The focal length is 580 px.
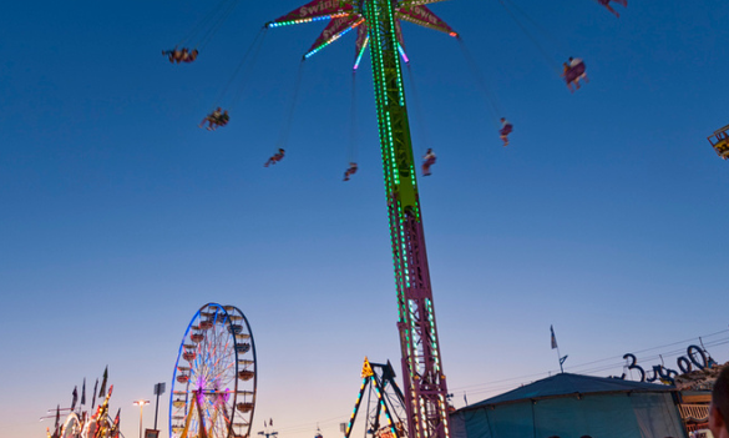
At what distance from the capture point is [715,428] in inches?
89.8

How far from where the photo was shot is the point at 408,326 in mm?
22606

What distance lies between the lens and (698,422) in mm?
32548

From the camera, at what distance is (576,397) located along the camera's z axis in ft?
97.8

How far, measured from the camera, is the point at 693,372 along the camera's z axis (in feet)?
147

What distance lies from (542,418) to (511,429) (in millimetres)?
1750

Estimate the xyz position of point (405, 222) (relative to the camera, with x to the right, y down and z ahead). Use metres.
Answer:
(1.57, 0.12, 24.08)

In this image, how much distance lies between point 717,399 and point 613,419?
3018 cm

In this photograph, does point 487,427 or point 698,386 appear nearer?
point 487,427

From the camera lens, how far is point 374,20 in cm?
2668

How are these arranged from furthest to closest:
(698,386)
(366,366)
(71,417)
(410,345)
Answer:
(71,417)
(698,386)
(366,366)
(410,345)

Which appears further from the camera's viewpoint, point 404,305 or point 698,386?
point 698,386

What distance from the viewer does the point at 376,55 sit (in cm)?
2626

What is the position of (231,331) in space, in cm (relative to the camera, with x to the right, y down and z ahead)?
(-859, 707, 3616)

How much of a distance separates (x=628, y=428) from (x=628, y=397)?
145cm

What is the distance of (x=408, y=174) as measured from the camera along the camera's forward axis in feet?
81.3

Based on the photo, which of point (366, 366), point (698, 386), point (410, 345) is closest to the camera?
point (410, 345)

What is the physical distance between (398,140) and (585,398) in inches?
625

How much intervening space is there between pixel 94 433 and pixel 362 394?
37037mm

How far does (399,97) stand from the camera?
2573 centimetres

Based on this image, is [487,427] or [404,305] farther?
[487,427]

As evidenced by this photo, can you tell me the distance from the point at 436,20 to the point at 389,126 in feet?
22.9

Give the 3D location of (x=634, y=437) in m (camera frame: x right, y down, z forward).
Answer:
(12.50, 10.20, 28.86)
